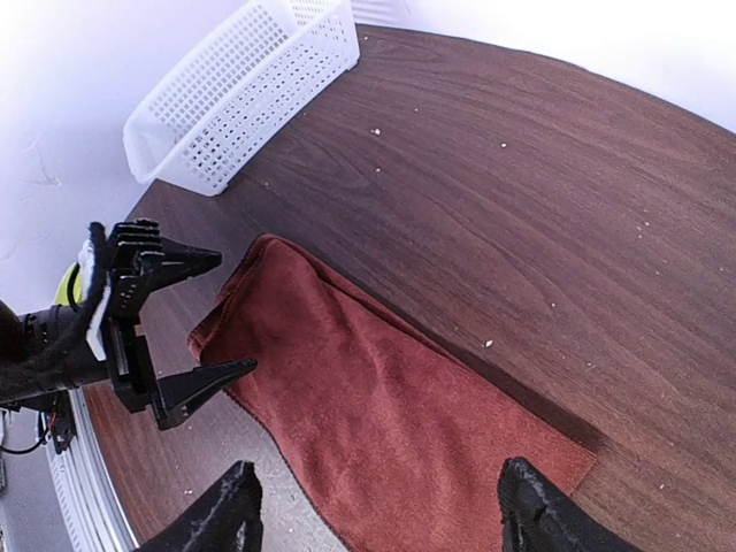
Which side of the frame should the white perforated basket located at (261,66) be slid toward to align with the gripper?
Right.

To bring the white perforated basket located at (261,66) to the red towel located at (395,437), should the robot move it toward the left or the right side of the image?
Right.

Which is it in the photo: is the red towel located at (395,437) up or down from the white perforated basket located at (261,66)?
Down.

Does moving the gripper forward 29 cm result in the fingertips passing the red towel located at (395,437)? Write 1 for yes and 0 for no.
1

